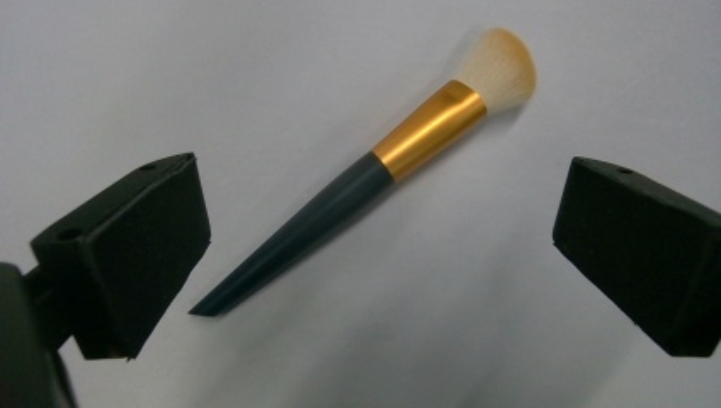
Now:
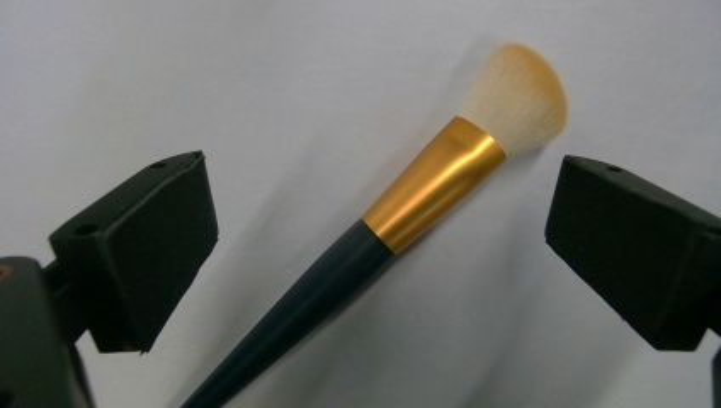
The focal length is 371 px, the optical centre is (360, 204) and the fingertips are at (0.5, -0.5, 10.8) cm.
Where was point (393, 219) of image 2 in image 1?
[397, 150]
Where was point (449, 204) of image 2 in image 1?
[444, 142]
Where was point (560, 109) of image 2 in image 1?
[529, 74]
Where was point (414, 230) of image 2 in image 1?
[413, 161]
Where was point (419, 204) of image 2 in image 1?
[418, 140]
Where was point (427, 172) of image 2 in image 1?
[426, 116]
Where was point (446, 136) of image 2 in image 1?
[442, 93]
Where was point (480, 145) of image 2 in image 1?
[468, 98]
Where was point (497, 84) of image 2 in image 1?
[483, 55]
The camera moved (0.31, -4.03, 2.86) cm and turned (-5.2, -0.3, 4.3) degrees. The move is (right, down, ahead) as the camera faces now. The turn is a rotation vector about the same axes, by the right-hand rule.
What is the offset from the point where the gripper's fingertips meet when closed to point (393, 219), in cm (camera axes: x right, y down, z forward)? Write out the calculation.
In image 1: (397, 150)
Lens distortion: small
Without the rotation = (397, 150) rotated by (5.2, 0.3, -4.3) degrees = (394, 112)
Disparity in y = 112 − 219 = -107 px
Pixels from centre = 112 − 204 = -92 px
Depth = (focal length × move down − pixels from centre × move ahead) ÷ disparity = (371 × (-4.03) − (-92) × 2.86) ÷ (-107) = (-1495.13 − (-263.12)) ÷ (-107) = -1232.01 ÷ (-107) = 11.5 cm
Right of the camera = (x − centre x) × depth ÷ focal length = (393 − 360) × 11.5 ÷ 371 = 1.0 cm
Down from the camera = (y − centre y) × depth ÷ focal length = (219 − 204) × 11.5 ÷ 371 = 0.5 cm
Offset = (right, down, depth) − fingertips = (1.0, 0.5, 11.5) − (0.5, -0.5, 10.8) = (0.5, 1.0, 0.7) cm
Would the fingertips close on that exact spot? maybe
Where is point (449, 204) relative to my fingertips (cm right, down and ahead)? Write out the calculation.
In image 1: (444, 142)
Lens distortion: small
Without the rotation = (444, 142) rotated by (5.2, 0.3, -4.3) degrees = (442, 100)
Disparity in y = 100 − 204 = -104 px
Pixels from centre = 100 − 204 = -104 px
Depth = (focal length × move down − pixels from centre × move ahead) ÷ disparity = (371 × (-4.03) − (-104) × 2.86) ÷ (-104) = (-1495.13 − (-297.44)) ÷ (-104) = -1197.69 ÷ (-104) = 11.5 cm
Right of the camera = (x − centre x) × depth ÷ focal length = (449 − 360) × 11.5 ÷ 371 = 2.8 cm
Down from the camera = (y − centre y) × depth ÷ focal length = (204 − 204) × 11.5 ÷ 371 = 0.0 cm
Offset = (right, down, depth) − fingertips = (2.8, 0.0, 11.5) − (0.5, -0.5, 10.8) = (2.3, 0.5, 0.7) cm
Would the fingertips close on that exact spot? maybe
